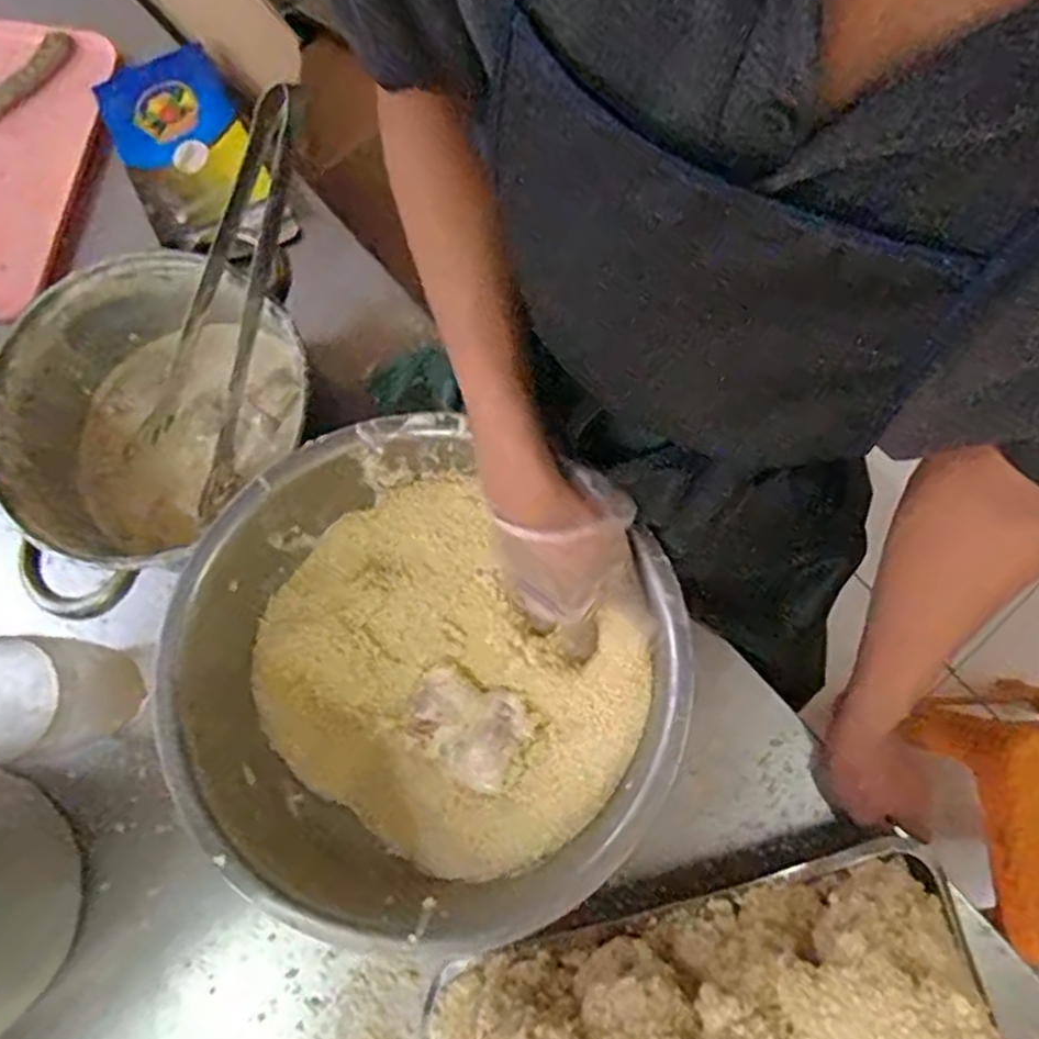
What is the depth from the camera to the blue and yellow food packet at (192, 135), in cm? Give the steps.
Edge pixels: (163, 53), (252, 246)
True size across the line of sight ≈ 19.4 cm
Size in pixels = √((252 - 163)² + (246 - 53)²) = 213 px
Focal length ≈ 760 px
Distance from the camera = focal length × true size / size in pixels = 760 × 19.4 / 213 = 69.2 cm
